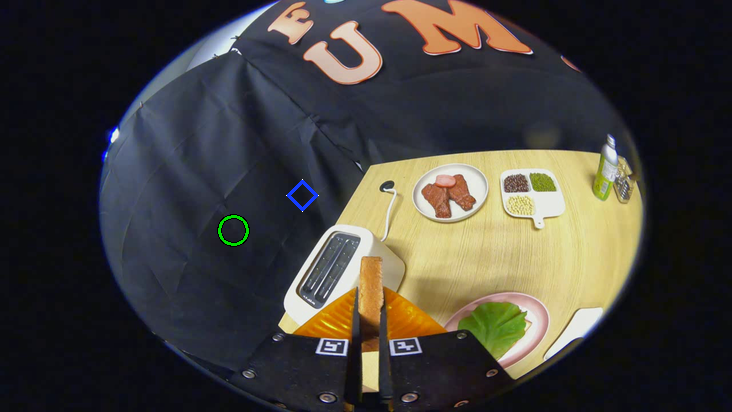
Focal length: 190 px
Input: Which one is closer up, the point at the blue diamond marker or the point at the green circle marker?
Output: Going with the point at the green circle marker.
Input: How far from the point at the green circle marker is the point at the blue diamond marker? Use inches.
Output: Approximately 16.9 inches.
